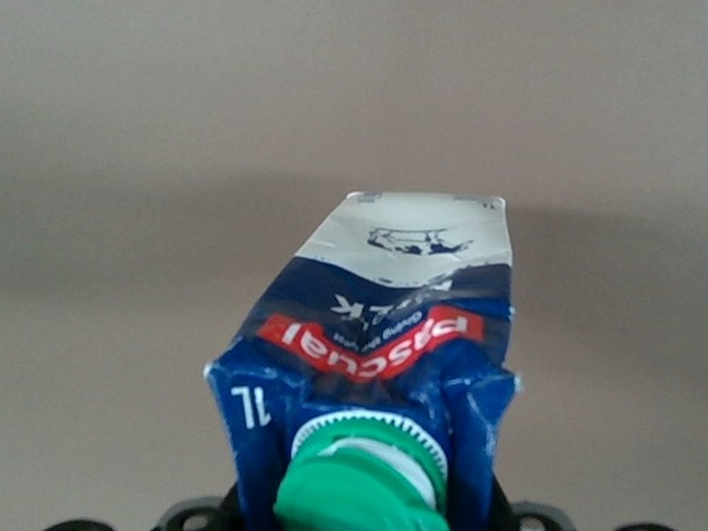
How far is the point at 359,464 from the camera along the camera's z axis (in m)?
0.110

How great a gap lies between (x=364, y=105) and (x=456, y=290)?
30.1cm

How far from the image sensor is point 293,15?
1.392ft

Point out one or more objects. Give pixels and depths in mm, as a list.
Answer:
- round green cap (367, 517): 111 mm
- carton (383, 341): 140 mm

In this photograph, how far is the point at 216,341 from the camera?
1.686ft

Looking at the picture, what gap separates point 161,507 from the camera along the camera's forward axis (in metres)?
0.576

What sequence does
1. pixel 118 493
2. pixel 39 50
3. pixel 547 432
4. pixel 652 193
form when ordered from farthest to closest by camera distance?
pixel 118 493, pixel 547 432, pixel 39 50, pixel 652 193

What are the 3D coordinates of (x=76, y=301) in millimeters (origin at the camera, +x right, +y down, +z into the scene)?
(-219, 28, 520)

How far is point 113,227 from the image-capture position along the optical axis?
1.623 feet

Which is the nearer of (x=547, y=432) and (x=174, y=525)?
(x=174, y=525)

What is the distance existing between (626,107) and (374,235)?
0.913ft

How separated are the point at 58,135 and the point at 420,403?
0.444m

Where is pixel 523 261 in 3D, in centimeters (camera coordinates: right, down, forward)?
(12.7, -0.3, 45.6)

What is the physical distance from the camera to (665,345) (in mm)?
461

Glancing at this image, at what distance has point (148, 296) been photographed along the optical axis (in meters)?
0.509

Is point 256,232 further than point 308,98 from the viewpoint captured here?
Yes

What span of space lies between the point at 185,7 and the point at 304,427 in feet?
1.286

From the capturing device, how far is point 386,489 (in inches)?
4.26
